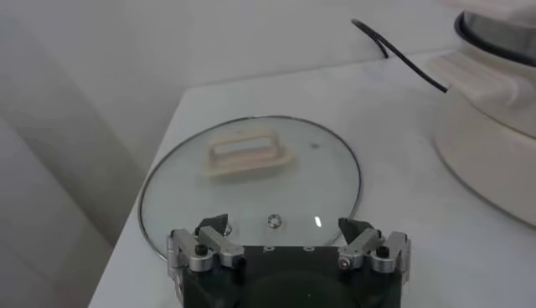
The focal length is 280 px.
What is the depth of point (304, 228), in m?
0.29
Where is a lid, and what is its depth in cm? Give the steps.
Pixel: (265, 170)
Edge pixels: (141, 192), (360, 176)
Span in the image = sqrt((360 - 141)^2 + (192 - 176)^2) = 220 px
True span ≈ 28.0 cm
Distance = focal length * true span / span in the image = 280 * 28.0 / 220 = 35.6 cm
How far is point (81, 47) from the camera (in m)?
0.54
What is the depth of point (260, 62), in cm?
59.5
